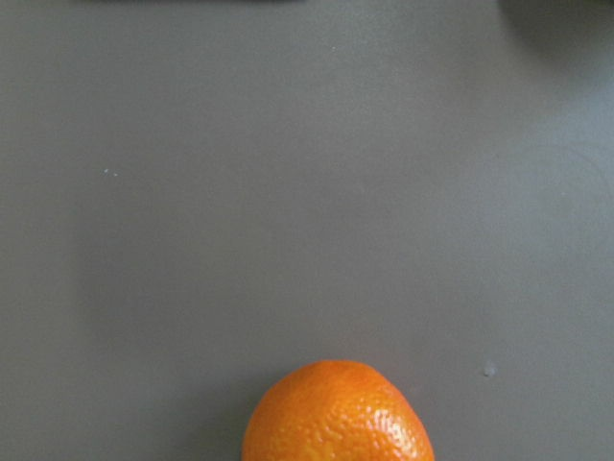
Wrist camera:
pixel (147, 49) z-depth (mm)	225
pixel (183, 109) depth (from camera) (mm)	221
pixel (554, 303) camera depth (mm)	211
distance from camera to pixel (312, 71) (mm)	224
